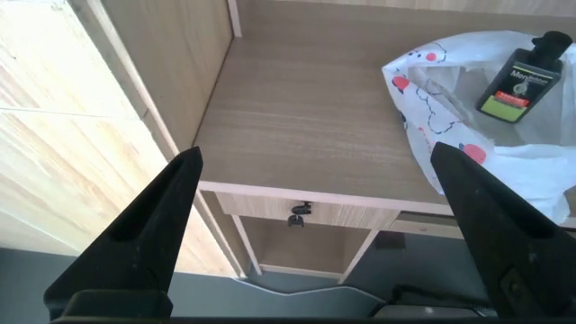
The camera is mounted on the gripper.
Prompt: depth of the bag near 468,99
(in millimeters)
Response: Roughly 495 millimeters

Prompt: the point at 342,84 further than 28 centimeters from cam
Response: Yes

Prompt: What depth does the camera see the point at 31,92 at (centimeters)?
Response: Roughly 30.4 centimeters

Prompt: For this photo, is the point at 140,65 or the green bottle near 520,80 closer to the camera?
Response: The point at 140,65

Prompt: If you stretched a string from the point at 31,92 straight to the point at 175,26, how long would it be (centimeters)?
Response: Roughly 16.9 centimeters

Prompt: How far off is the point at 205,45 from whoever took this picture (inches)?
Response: Roughly 18.1 inches

